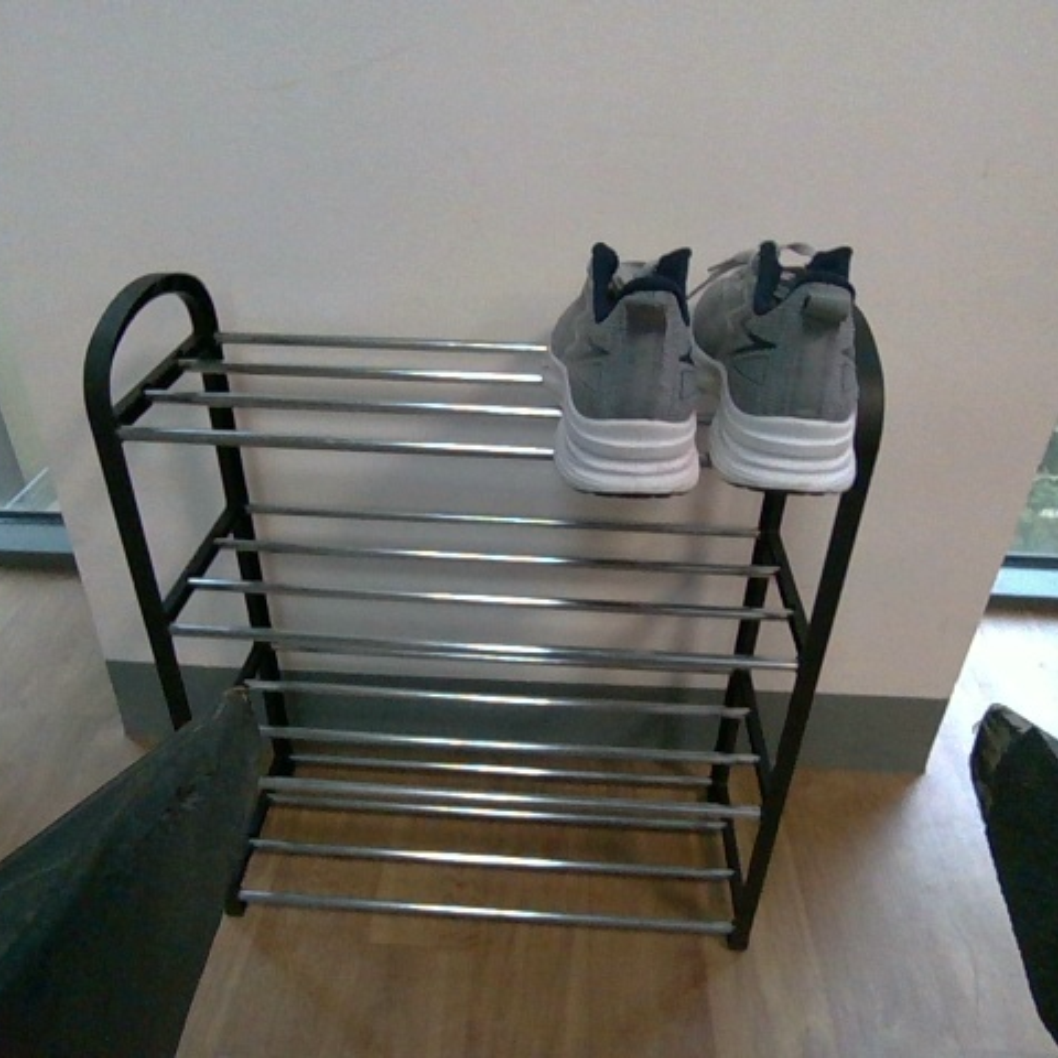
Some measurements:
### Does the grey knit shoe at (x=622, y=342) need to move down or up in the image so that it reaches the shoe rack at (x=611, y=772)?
down

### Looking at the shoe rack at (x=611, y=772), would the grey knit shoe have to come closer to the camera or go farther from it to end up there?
farther

